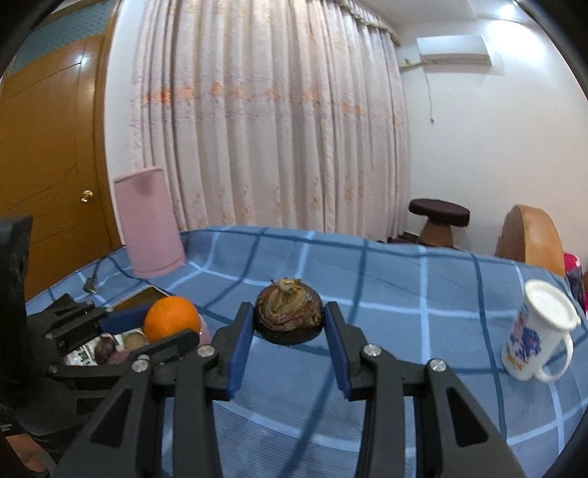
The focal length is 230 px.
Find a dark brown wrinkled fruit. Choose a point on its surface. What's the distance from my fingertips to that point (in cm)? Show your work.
Where the fingertips would meet: pixel (289, 314), depth ≈ 12.9 cm
Dark brown wrinkled fruit: pixel (289, 309), depth ≈ 11.1 cm
Ahead = object depth - fingertip depth = 11.1 - 12.9 = -1.8 cm
Right of the fingertips ≈ 0.0 cm
Down from the fingertips ≈ -0.8 cm
Distance = sqrt(ahead^2 + right^2 + down^2) = sqrt((-1.8)^2 + 0.0^2 + (-0.8)^2) = 2.0 cm
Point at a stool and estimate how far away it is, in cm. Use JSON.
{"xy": [444, 214], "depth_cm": 154.5}
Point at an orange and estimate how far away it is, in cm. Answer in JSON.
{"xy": [172, 314], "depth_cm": 13.8}
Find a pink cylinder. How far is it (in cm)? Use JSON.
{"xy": [143, 199], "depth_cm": 37.3}
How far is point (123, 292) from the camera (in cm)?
36.3
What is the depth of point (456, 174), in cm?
174.3
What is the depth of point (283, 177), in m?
1.328
